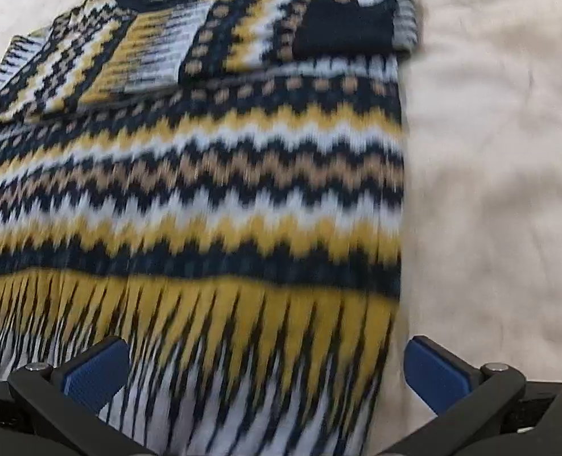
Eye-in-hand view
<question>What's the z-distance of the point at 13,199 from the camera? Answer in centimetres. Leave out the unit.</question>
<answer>27.2</answer>
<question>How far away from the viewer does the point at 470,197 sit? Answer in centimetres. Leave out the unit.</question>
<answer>19.3</answer>
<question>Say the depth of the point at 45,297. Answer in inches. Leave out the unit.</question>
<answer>8.9</answer>
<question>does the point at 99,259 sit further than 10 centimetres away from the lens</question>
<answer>Yes.</answer>
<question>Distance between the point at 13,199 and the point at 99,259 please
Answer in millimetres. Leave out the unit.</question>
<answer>113</answer>
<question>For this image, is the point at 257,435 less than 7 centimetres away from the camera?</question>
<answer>No.</answer>
